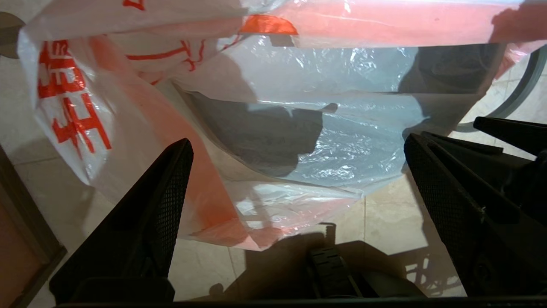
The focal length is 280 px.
Q1. what depth is pixel column 205, row 257 at
A1. ~60.4 cm.

Q2. Depth of pixel column 308, row 273 from the viewer?
A2. ~55.2 cm.

Q3. What is the distance between pixel column 308, row 273 and pixel column 205, row 257, measured point to point?
A3. ~22.3 cm.

